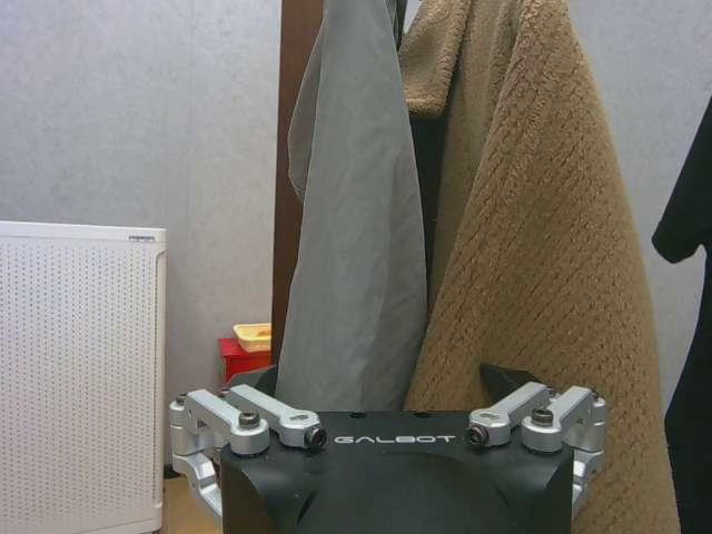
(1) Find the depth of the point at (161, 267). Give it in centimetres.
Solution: 134.9
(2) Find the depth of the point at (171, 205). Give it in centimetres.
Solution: 170.6
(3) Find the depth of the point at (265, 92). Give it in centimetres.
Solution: 180.6
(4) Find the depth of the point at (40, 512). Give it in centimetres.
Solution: 127.7
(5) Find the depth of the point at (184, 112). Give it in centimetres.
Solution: 168.5
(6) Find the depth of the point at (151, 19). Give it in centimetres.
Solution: 160.4
